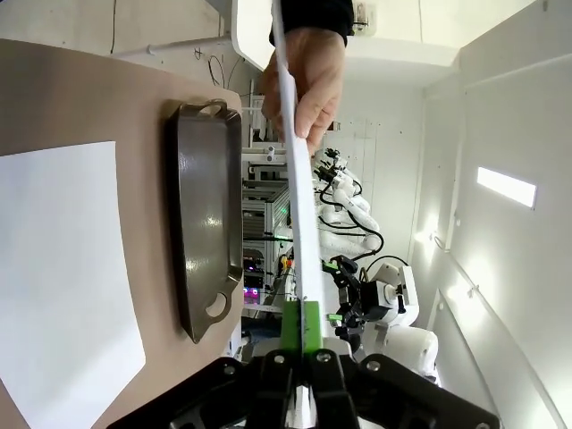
Measured from the camera, the surface at (469, 108) sits behind the surface at (529, 374) by 1.10 metres.
In the real scene, the surface at (529, 374) and the surface at (75, 412) are separated by 2.51 metres, point to point.
Along the camera's viewing axis, the surface at (147, 280) is 0.41 metres out.
In this image, the depth of the surface at (489, 47) is roughly 2.14 metres.
The z-distance from the camera to the surface at (355, 130) is 4.31 metres.
From the look of it, the surface at (75, 412) is 0.25 metres from the camera.
